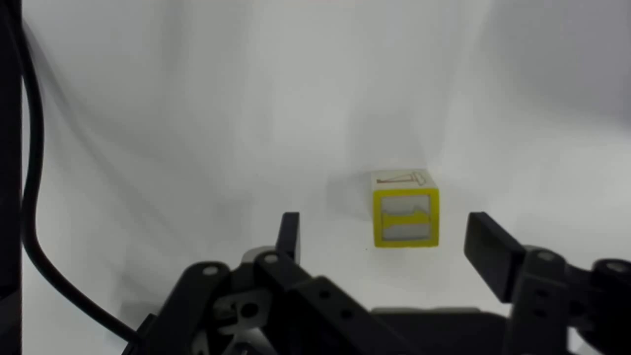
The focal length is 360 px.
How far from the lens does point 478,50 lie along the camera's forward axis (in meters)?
0.170

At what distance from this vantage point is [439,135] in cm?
18.4

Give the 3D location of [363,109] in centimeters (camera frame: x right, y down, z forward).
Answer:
(2.3, -3.6, 18.4)

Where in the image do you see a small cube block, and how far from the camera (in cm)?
(405,217), 16.7 cm

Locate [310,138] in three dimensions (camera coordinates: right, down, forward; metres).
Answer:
(-0.004, -0.022, 0.191)

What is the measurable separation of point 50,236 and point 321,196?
17.3cm

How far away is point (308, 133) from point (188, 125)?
0.214 feet

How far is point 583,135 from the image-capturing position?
0.176 meters

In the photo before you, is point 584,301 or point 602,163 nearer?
point 584,301

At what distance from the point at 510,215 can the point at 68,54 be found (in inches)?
9.75

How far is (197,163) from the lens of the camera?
201 mm

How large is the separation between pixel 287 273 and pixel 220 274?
2.0 centimetres

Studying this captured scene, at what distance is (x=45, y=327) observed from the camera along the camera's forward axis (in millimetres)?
249

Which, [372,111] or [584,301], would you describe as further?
[372,111]

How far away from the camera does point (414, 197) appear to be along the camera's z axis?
165 mm

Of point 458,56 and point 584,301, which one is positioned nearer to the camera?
point 584,301

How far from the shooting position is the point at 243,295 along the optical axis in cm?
11.2

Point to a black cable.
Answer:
(32, 197)

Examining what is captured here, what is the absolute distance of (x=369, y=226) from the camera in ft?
0.664
